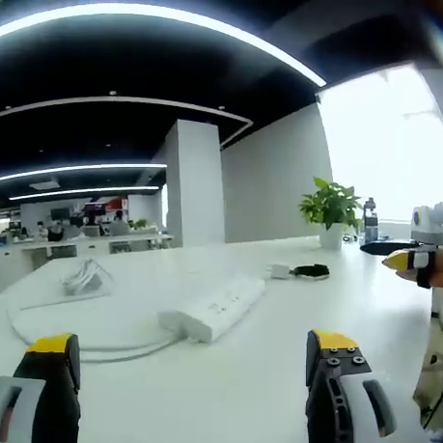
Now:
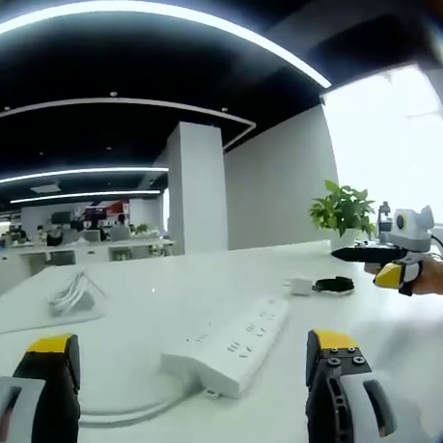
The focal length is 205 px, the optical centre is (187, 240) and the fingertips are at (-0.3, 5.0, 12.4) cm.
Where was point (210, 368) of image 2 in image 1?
[194, 318]
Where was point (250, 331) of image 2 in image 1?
[227, 298]
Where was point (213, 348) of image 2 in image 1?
[197, 307]
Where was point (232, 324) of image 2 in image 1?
[214, 293]
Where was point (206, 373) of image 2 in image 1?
[190, 323]
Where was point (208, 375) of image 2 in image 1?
[192, 325]
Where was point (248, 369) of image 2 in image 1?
[223, 322]
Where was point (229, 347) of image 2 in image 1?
[209, 307]
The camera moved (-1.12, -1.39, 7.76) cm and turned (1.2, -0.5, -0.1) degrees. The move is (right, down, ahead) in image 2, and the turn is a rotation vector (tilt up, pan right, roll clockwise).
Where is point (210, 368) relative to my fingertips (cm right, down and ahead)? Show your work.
Match in image 1: (194, 318)
Lens distortion: too large to triangulate
Depth by eye ≈ 15.4 cm
Right of the camera ≈ 2.0 cm
Down from the camera ≈ 11.2 cm
Offset = (right, down, depth) - fingertips = (2.0, 11.2, 15.4) - (-0.3, 5.0, 12.4) = (2.3, 6.2, 3.0) cm
Between the fingers? no
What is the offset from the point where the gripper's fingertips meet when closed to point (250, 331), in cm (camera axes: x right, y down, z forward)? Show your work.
Match in image 1: (227, 298)
Lens distortion: too large to triangulate
Depth by eye ≈ 21.5 cm
Right of the camera ≈ 7.3 cm
Down from the camera ≈ 10.7 cm
Offset = (right, down, depth) - fingertips = (7.3, 10.7, 21.5) - (-0.3, 5.0, 12.4) = (7.6, 5.7, 9.1) cm
Between the fingers? no
